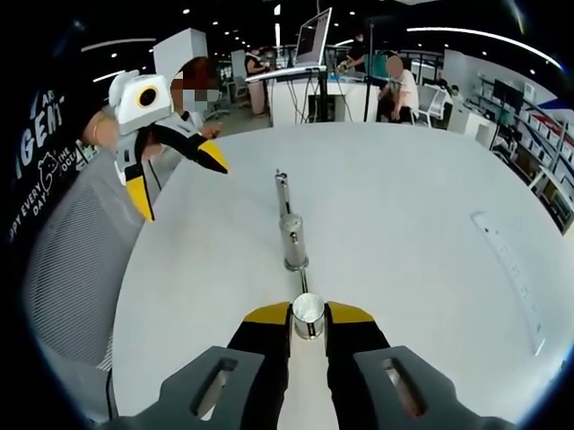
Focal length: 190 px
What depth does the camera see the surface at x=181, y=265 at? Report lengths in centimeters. Looks like 20.1cm.
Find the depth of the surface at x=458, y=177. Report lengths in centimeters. I'd say 31.1cm.
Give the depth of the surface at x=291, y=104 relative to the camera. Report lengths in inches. It's roughly 64.8in from the lens.
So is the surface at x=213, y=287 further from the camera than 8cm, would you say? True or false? true
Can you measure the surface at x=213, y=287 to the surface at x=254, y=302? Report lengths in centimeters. Best guess: 5.0cm.
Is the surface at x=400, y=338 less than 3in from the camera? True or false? false
